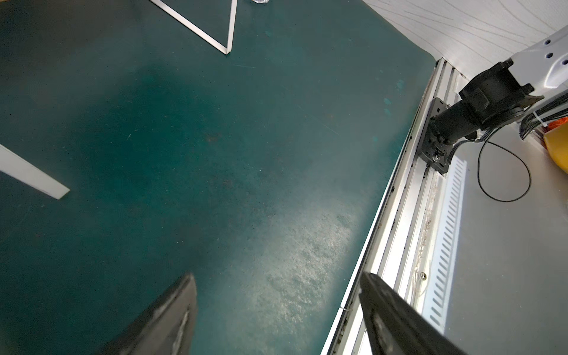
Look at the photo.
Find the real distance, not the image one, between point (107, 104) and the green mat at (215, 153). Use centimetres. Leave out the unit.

13.8

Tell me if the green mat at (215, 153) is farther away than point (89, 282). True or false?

True.

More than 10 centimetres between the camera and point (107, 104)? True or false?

True.

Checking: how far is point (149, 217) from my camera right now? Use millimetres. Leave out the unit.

215

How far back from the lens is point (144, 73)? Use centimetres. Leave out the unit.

27.2

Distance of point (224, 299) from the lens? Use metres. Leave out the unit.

0.210

